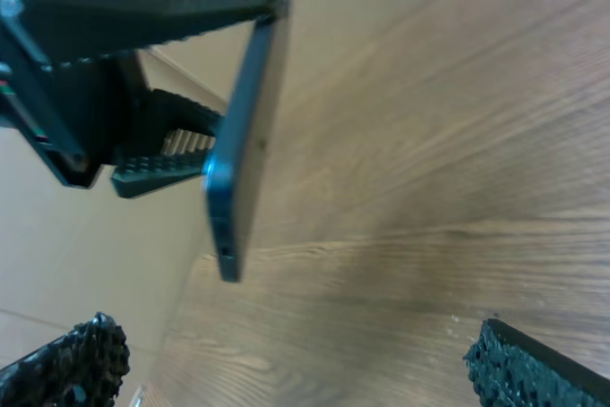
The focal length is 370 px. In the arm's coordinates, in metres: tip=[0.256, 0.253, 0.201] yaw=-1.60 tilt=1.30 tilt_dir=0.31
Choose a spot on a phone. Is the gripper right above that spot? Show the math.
Phone: pixel (233, 169)
Spot straight below the gripper: below the picture
Gap right in the picture ≈ 0.006 m
Gap up in the picture ≈ 0.037 m
Picture right, in the arm's axes = (cos(yaw), sin(yaw)) = (cos(-1.60), sin(-1.60)) = (-0.029, -1.000)
Picture up, in the arm's axes = (-sin(yaw), cos(yaw)) = (1.000, -0.029)
Move = gap right × picture right + gap up × picture up = 0.006 × (-0.029, -1.000) + 0.037 × (1.000, -0.029) = (0.037, -0.007) m
Target = tip + move = (0.256, 0.253) + (0.037, -0.007) = (0.293, 0.246) m
Distance to move = √(0.037² + (-0.007)²) = 0.038 m
Lined up (within 0.02 m)? 0.038 ≥ 0.02, so no
